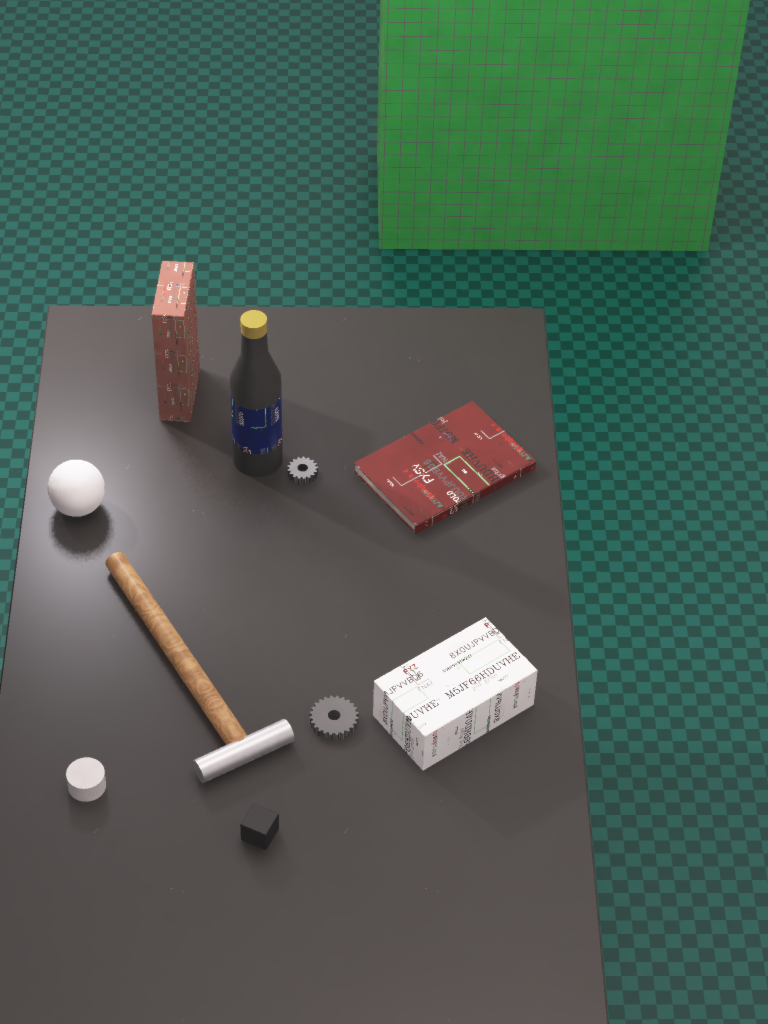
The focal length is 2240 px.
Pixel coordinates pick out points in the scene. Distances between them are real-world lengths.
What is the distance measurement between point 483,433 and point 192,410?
36.1 centimetres

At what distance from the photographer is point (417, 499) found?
265.5cm

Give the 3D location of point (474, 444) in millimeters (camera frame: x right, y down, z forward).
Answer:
(110, -82, 2718)

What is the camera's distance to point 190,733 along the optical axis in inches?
95.95

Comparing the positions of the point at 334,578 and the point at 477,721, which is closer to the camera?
the point at 477,721

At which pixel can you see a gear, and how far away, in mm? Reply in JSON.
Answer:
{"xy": [337, 725], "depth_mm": 2436}

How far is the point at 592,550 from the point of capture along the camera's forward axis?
3.54 metres

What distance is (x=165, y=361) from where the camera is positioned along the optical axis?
8.788 feet

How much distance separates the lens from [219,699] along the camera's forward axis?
8.003 ft

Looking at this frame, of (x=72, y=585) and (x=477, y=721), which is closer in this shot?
(x=477, y=721)

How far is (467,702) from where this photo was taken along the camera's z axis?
239.4 centimetres

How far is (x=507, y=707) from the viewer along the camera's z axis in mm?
2438

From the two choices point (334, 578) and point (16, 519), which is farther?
point (16, 519)

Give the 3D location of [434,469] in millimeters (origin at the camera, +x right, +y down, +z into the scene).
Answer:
(61, -51, 2688)

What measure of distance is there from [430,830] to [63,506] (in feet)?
1.96

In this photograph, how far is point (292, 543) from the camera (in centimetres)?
262.4

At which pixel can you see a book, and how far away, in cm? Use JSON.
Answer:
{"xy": [444, 466], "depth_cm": 269.2}

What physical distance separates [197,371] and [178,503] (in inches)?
8.25

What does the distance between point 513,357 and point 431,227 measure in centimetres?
117.5
